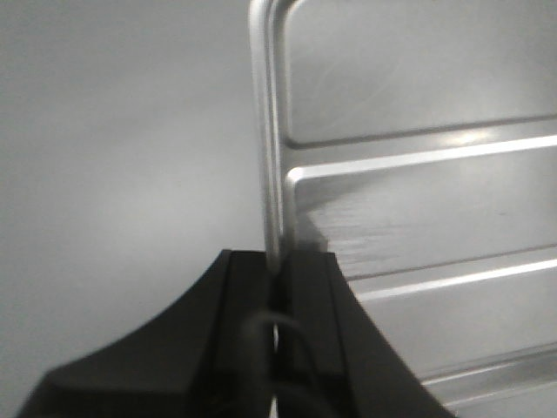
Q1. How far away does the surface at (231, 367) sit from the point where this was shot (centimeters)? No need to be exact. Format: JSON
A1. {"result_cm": 7}

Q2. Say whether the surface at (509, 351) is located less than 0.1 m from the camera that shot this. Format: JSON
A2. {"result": false}

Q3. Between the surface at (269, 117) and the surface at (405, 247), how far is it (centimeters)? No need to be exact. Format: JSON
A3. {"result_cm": 7}

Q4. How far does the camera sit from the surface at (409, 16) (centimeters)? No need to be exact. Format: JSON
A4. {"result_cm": 12}

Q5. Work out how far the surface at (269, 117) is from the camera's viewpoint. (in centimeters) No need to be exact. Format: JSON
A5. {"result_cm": 12}

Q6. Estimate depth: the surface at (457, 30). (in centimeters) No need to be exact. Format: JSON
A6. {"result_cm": 12}

